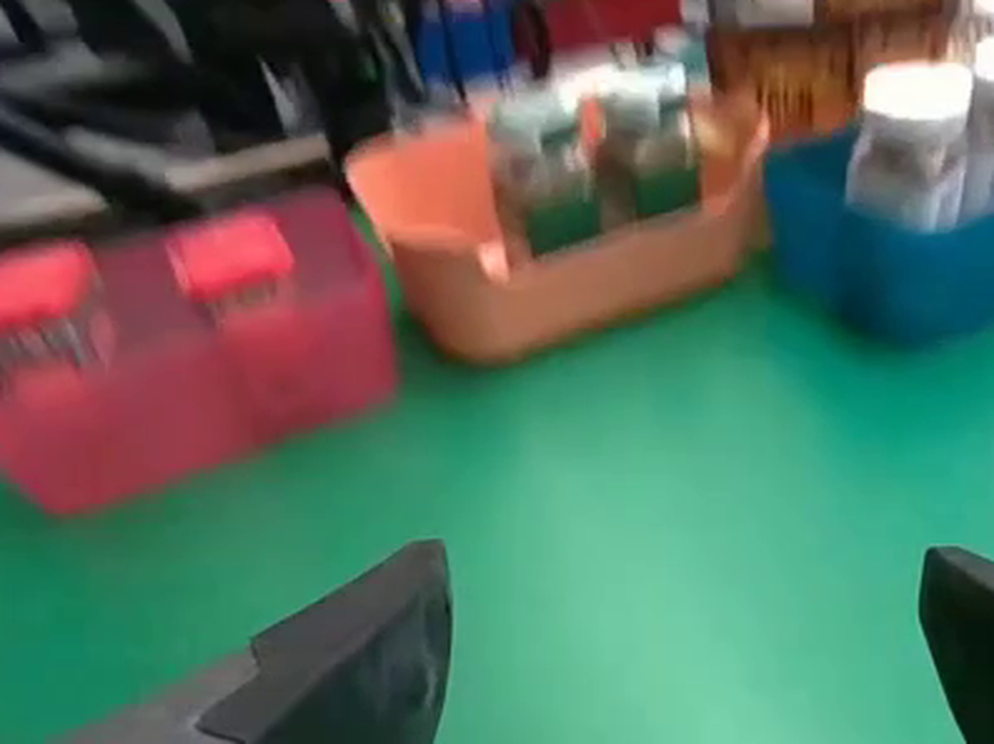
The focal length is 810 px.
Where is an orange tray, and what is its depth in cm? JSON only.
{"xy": [497, 311], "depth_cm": 38.4}
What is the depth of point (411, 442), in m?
0.375
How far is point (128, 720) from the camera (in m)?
0.061
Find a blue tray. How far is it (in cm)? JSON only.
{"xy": [915, 284], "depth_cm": 36.0}
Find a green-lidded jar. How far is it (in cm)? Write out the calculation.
Position in the image: (547, 199)
Opposite edges: (521, 94), (560, 249)
Apparent span = √((560 - 521)² + (249 - 94)²) = 160 px
Actual span ≈ 7.3 cm
Distance from the camera = focal length · actual span / apparent span = 810 · 7.3 / 160 = 37.0 cm
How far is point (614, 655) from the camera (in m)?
0.274
